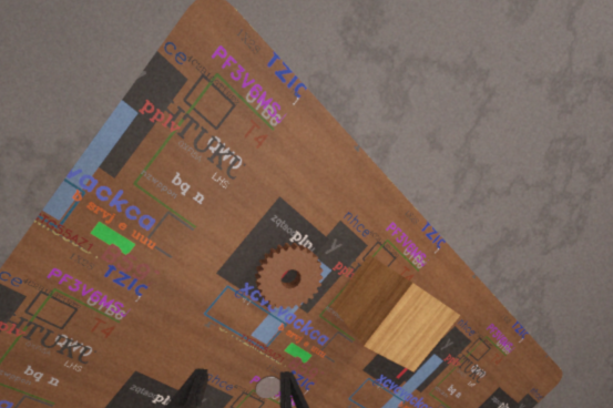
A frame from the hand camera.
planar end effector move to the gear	1.0 in to the right / 0.0 in up
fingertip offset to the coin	0.3 in to the right / 3.4 in down / 3.4 in forward
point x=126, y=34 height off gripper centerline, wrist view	5.8 in up
